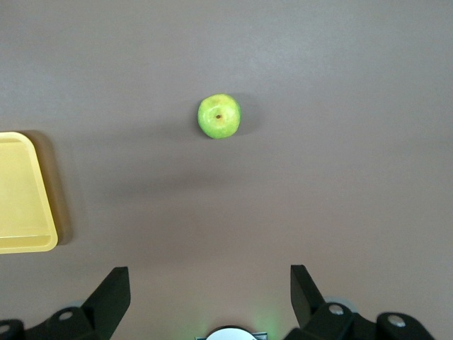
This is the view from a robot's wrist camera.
The apple at 219,111 is approximately 8 centimetres in width.
Relative to the camera, the apple at 219,111 sits at a depth of 47 centimetres.
